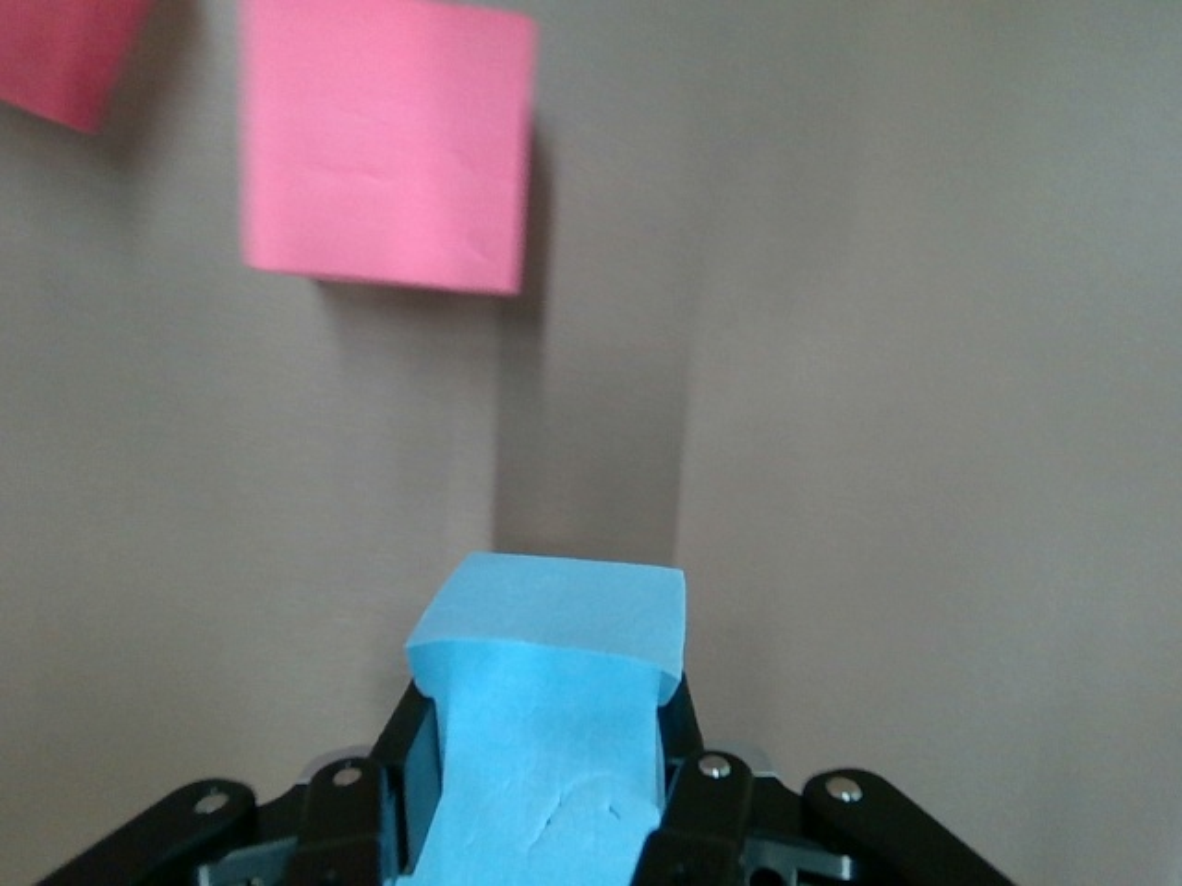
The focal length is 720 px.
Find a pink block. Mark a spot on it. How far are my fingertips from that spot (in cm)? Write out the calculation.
Where the fingertips would meet: pixel (548, 705), depth ~ 16.4 cm
Pink block: pixel (388, 119), depth ~ 15.0 cm
Ahead = object depth - fingertip depth = 15.0 - 16.4 = -1.4 cm
Right of the fingertips ~ -3.3 cm
Down from the fingertips ~ -12.9 cm
Distance = sqrt(ahead**2 + right**2 + down**2) = sqrt((-1.4)**2 + (-3.3)**2 + (-12.9)**2) = 13.4 cm
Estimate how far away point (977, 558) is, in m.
0.258
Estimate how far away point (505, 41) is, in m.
0.149
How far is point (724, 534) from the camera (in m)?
0.246
